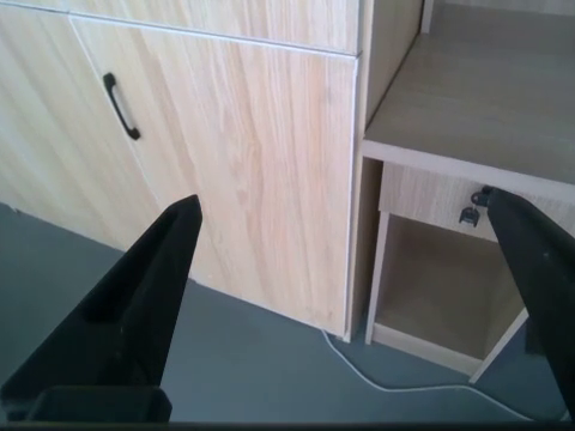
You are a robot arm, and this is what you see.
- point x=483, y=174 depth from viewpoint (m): 0.462
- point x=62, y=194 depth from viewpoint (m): 1.044
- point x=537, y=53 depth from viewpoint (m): 0.597
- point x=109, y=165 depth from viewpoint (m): 0.822
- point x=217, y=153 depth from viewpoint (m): 0.642
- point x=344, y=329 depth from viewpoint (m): 0.911
